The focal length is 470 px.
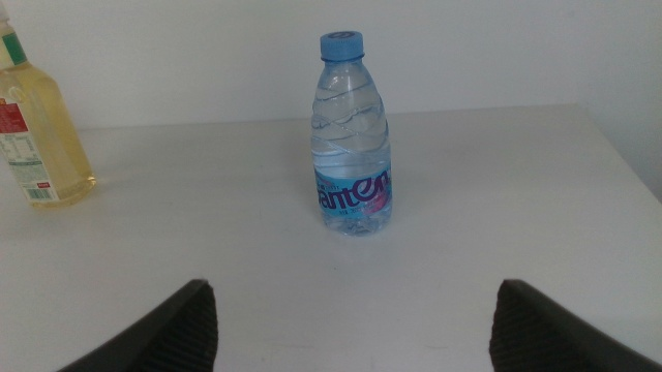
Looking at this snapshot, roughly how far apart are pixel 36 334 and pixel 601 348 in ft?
1.263

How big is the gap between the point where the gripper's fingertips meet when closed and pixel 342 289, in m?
0.243

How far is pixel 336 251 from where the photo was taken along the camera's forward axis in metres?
0.397

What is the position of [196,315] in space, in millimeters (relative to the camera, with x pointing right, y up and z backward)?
(-29, -28, -102)

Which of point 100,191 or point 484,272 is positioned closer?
point 484,272

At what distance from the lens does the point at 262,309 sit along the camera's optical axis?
1.141ft

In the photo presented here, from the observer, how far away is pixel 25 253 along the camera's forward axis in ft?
1.444

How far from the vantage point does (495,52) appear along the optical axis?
0.578 m

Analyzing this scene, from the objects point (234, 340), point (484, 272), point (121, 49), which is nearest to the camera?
point (234, 340)

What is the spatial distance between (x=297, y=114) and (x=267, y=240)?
280 mm

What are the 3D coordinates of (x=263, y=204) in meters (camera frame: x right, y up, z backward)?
(-0.069, -0.018, -0.474)

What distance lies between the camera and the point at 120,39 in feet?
2.068

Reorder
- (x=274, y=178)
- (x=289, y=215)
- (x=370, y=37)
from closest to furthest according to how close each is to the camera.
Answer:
1. (x=289, y=215)
2. (x=274, y=178)
3. (x=370, y=37)

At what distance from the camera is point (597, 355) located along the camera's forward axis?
0.080m

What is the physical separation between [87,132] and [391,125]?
1.446 feet

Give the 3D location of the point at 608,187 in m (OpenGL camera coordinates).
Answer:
(0.258, -0.001, -0.438)

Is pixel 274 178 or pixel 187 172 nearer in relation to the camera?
pixel 274 178

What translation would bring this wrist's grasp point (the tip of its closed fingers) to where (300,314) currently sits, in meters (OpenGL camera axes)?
(-0.029, -0.061, -0.221)

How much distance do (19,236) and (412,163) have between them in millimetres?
409

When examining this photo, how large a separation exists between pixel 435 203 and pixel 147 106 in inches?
17.89

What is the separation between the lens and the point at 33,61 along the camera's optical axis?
664 mm

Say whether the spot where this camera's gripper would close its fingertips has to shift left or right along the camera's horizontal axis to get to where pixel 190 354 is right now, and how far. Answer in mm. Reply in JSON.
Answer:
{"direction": "left", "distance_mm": 37}

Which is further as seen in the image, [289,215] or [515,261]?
[289,215]

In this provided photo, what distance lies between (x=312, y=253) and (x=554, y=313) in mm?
310

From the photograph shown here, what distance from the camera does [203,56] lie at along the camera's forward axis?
0.628 meters

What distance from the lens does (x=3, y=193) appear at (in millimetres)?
548

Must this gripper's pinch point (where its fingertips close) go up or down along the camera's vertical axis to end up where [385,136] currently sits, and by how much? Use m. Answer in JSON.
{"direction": "up", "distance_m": 0.071}
